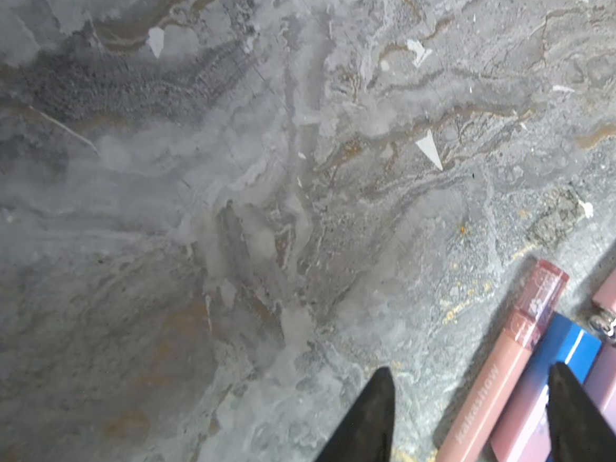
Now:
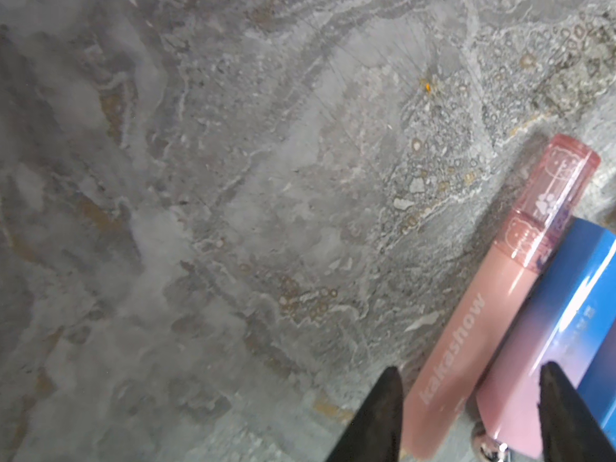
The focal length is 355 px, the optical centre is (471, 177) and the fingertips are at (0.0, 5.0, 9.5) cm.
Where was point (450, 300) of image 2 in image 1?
[473, 370]
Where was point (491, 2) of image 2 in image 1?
[501, 178]
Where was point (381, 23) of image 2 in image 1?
[436, 192]
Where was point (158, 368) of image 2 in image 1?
[284, 415]
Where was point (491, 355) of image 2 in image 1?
[502, 409]
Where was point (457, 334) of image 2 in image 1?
[480, 393]
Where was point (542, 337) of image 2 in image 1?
[534, 397]
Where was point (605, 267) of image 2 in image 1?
[575, 348]
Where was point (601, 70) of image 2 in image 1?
[569, 216]
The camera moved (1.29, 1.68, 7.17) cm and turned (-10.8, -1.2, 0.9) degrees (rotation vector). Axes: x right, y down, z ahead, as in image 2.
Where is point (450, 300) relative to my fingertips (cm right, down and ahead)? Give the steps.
Same point in image 1: (473, 370)
Lens distortion: small
Corrected for the turn = (473, 370) rotated by (10.8, 1.2, -0.9) degrees = (482, 290)
Disparity in x = 482 - 450 = 32 px
Pixels from centre = 482 - 471 = 11 px
Depth = (focal length × move right - pixels from centre × move ahead) / disparity = (355 × 1.29 - 11 × 7.17) / 32 = (457.95 - 78.87) / 32 = 379.08 / 32 = 11.8 cm
Right of the camera ≈ -0.7 cm
Down from the camera ≈ 3.8 cm
From the fingertips = (right, down, depth) - fingertips = (-0.7, 3.8, 11.8) - (0.0, 5.0, 9.5) = (-0.7, -1.2, 2.3) cm
Would closing now pinch that exact spot? no
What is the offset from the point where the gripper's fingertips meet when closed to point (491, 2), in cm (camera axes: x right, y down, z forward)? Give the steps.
Same point in image 1: (501, 178)
Lens distortion: small, but non-square pixels can throw off triangulation
Depth by eye ≈ 11.2 cm
Right of the camera ≈ 0.6 cm
Down from the camera ≈ -5.2 cm
From the fingertips = (right, down, depth) - fingertips = (0.6, -5.2, 11.2) - (0.0, 5.0, 9.5) = (0.6, -10.2, 1.7) cm
Would closing now pinch that exact spot? no
